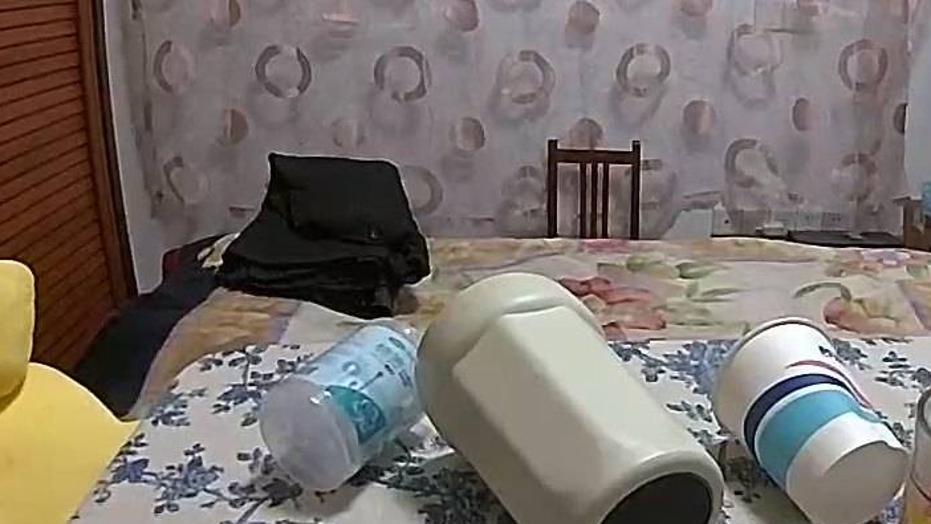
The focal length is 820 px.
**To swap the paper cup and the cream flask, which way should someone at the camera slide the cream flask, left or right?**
Right

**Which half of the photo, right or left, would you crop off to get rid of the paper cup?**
Right

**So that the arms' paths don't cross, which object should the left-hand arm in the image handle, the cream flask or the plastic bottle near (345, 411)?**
The plastic bottle

